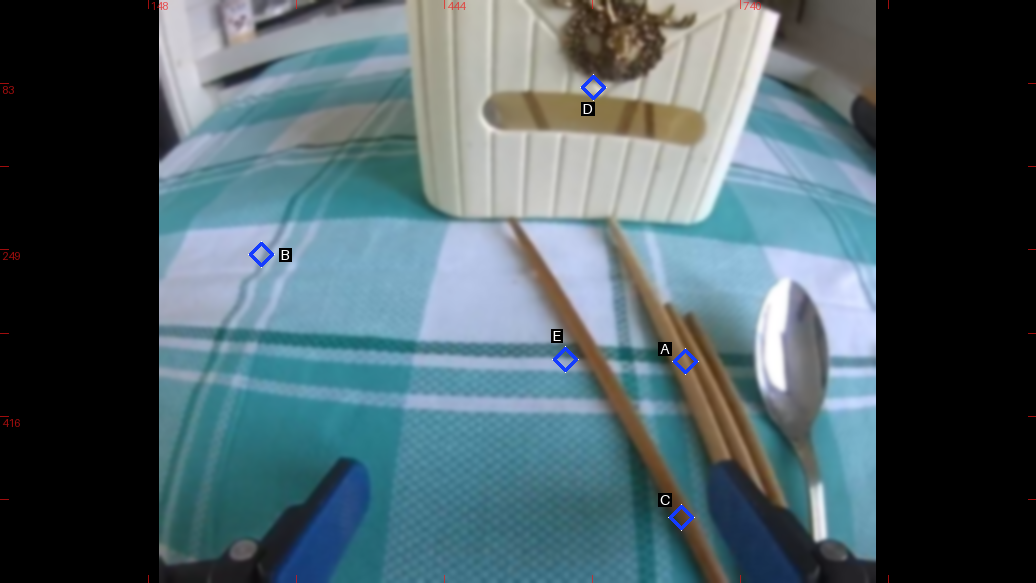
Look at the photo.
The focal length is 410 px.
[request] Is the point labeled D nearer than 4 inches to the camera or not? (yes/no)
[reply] no
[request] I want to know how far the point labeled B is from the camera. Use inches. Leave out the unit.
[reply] 7.3
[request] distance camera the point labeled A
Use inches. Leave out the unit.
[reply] 5.6
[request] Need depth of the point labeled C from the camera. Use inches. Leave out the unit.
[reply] 4.1
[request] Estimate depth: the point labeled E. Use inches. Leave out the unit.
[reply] 5.8
